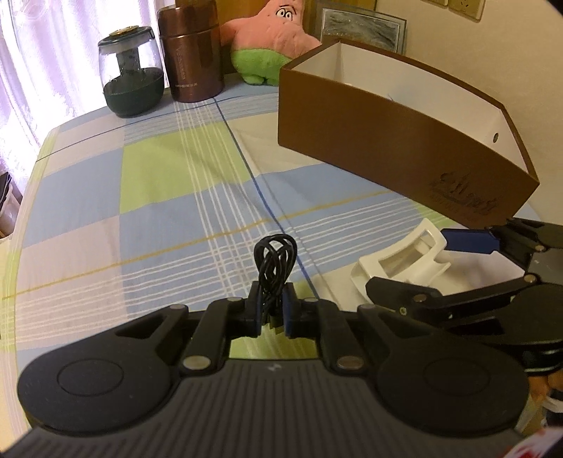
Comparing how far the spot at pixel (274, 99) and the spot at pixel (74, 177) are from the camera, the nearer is the spot at pixel (74, 177).
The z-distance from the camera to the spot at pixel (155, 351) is 0.061 m.
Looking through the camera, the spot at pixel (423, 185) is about 0.284 m away.
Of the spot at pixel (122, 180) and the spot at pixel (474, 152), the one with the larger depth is the spot at pixel (122, 180).
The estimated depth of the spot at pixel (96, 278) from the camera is 0.228 m.
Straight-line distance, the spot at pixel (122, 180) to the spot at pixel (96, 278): 0.146 m.
